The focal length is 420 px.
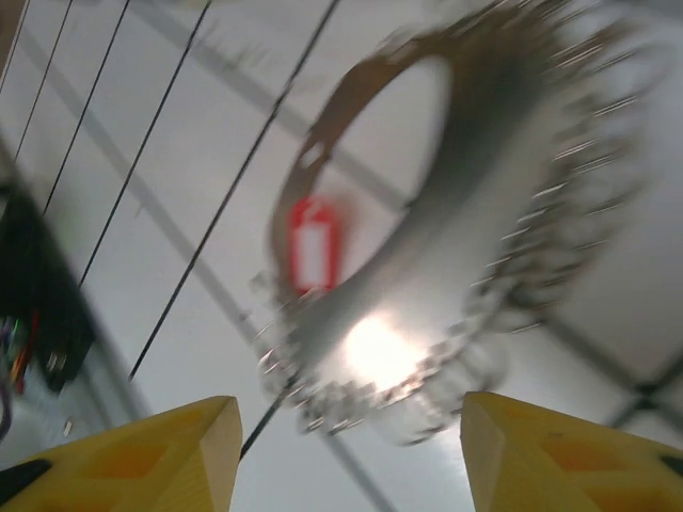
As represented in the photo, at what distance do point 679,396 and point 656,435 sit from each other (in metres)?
0.01

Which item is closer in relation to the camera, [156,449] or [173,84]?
[156,449]

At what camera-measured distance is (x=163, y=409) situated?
10.06 inches

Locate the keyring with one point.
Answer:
[486,213]

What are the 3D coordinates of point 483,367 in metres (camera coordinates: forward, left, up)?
(0.152, -0.052, -0.039)

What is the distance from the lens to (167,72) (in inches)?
11.04

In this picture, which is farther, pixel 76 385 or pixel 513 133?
pixel 76 385

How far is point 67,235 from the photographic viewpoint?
34.4 cm

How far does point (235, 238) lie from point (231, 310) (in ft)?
0.13

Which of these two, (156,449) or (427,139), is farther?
(427,139)

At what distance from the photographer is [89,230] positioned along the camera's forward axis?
325 mm

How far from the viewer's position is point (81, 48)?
0.35 m

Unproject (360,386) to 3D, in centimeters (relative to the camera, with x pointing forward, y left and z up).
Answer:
(18.0, -0.8, -5.4)

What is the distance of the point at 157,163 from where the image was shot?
0.28m

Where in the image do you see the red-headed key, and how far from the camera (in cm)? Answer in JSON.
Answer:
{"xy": [313, 243], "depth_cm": 19.2}

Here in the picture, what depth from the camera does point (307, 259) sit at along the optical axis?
0.647 feet

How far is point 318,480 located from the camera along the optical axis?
18.9cm

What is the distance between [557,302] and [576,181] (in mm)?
41

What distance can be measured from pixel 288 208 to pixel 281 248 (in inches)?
0.79
